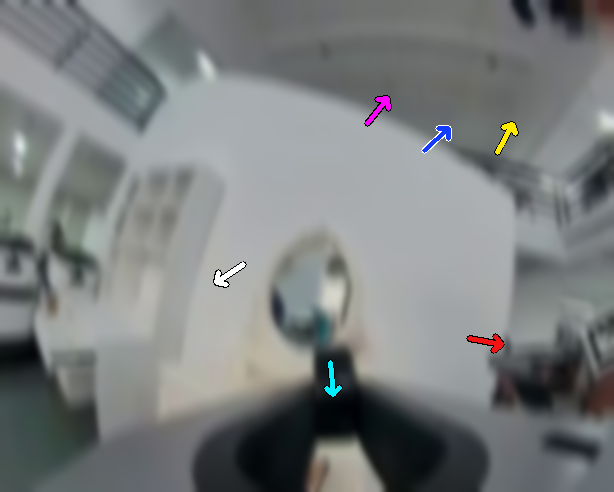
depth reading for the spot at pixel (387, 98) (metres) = 4.61
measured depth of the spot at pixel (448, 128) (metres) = 3.88
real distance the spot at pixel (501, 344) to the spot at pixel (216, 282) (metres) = 1.65
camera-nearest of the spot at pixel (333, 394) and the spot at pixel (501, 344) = spot at pixel (333, 394)
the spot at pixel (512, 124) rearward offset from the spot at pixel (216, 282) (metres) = 2.01
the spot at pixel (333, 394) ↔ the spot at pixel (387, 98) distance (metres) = 6.15
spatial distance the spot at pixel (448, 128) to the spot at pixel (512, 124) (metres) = 1.66
